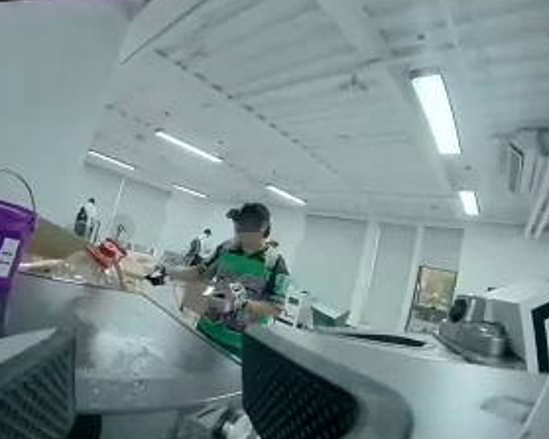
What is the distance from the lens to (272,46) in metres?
2.19

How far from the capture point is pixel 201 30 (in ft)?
6.70

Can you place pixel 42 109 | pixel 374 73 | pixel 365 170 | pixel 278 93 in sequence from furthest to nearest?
pixel 365 170
pixel 278 93
pixel 374 73
pixel 42 109

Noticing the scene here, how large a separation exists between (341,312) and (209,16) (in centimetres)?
518.6

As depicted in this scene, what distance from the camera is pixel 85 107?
56.13 inches

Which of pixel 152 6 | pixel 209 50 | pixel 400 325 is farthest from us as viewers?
pixel 400 325

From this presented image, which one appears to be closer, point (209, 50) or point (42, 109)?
point (42, 109)

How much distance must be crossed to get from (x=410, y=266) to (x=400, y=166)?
2368 millimetres

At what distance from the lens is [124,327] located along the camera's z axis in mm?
554

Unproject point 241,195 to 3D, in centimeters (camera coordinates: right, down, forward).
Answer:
(-60.9, -44.1, 565.6)

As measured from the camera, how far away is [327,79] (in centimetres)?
247.8

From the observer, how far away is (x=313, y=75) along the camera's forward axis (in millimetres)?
2527

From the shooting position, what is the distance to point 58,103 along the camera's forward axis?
1276mm

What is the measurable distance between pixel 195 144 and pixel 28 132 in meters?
3.54

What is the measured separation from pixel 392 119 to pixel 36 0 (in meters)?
3.06

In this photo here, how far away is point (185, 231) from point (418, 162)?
392.1 centimetres

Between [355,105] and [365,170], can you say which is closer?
[355,105]

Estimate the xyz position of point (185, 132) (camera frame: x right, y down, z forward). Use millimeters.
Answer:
(-1279, -1318, 4252)

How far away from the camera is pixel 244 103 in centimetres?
313.8

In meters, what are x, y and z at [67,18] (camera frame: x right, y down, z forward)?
(-1.098, -1.188, 1.193)

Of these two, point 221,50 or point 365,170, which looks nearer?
point 221,50

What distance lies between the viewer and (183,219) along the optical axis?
5.53 meters

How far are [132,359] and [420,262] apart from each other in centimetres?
591.4
